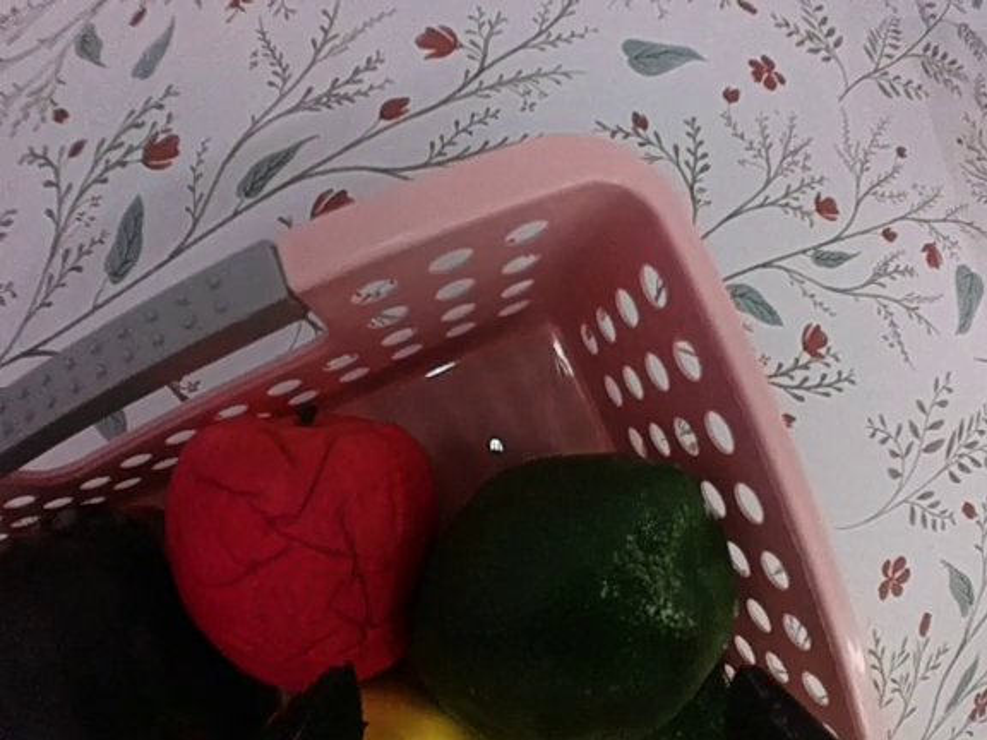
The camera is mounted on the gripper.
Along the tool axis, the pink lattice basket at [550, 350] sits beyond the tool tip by 10.0 cm.
